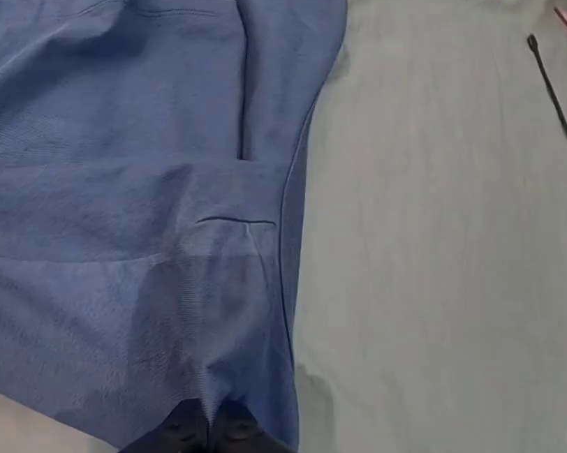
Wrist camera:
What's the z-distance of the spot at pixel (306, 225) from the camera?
Around 20.8cm.
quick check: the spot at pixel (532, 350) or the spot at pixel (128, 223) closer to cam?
The spot at pixel (128, 223).
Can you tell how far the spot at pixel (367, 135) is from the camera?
Around 24.4cm.
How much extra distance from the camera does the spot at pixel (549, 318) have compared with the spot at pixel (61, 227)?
Around 8.9cm.
